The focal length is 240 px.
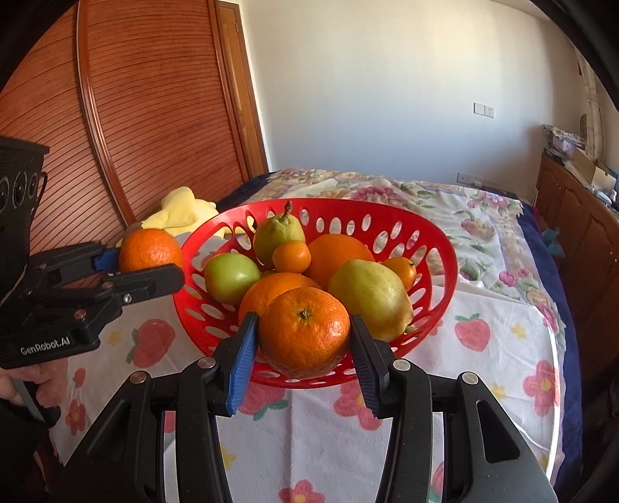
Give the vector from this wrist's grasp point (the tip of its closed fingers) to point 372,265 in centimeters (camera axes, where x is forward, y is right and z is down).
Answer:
(3.7, 4.9, -3.0)

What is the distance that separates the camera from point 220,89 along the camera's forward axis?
912 millimetres

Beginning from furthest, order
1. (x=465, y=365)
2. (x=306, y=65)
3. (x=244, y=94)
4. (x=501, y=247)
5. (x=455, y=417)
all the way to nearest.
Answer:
(x=244, y=94) → (x=306, y=65) → (x=501, y=247) → (x=465, y=365) → (x=455, y=417)

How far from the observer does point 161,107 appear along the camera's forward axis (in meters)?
0.678

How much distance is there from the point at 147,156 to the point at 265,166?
1.655m

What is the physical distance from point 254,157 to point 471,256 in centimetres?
198.0

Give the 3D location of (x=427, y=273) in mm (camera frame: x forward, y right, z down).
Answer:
(191, 110, 15)

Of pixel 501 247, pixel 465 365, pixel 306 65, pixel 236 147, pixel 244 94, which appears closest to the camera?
pixel 465 365

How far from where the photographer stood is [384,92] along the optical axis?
1.425 m

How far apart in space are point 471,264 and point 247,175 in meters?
1.161

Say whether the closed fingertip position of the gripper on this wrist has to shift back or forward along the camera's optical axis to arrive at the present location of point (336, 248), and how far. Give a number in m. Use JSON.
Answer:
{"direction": "forward", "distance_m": 0.100}

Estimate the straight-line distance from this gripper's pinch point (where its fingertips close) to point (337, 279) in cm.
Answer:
5.3

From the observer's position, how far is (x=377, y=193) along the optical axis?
105.7cm

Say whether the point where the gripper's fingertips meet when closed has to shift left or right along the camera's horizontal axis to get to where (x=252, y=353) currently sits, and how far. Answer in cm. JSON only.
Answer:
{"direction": "left", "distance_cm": 2.4}

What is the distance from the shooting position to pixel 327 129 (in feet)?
6.032

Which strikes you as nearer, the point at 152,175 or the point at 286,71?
the point at 152,175

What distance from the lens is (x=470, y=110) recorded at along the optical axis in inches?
46.67

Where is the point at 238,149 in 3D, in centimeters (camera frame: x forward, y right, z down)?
(114.7, -34.3, -56.9)

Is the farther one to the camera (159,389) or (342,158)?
(342,158)

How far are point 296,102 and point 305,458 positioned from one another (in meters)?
2.220

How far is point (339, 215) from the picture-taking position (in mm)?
294

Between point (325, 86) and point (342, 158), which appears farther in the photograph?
point (342, 158)

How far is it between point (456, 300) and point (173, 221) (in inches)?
27.82

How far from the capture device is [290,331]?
9.8cm

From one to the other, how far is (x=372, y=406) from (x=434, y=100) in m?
1.962

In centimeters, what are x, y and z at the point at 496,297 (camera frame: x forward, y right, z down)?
(23.5, 25.6, 5.4)

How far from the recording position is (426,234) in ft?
0.676
